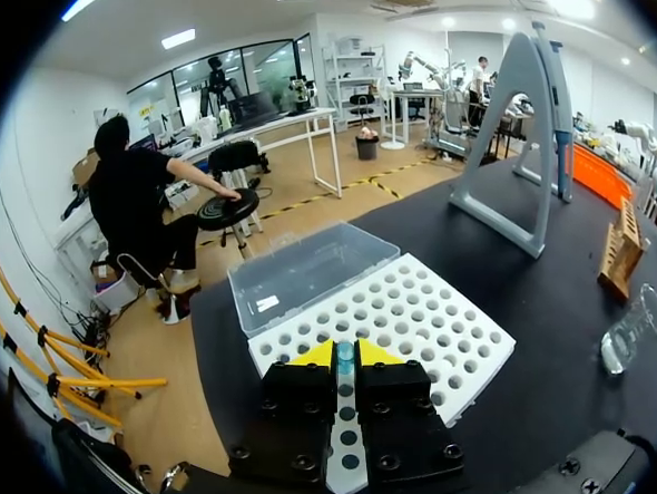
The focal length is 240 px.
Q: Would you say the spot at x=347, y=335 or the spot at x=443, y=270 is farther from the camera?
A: The spot at x=443, y=270 is further.
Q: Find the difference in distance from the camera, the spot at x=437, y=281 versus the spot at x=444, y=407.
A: The gap is 62 mm.
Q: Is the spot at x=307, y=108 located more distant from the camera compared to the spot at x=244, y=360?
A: yes
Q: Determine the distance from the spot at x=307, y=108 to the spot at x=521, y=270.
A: Approximately 1888 mm.
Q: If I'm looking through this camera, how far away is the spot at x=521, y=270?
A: Close to 212 mm.
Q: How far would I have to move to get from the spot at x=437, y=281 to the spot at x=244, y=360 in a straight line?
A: They're about 175 mm apart.
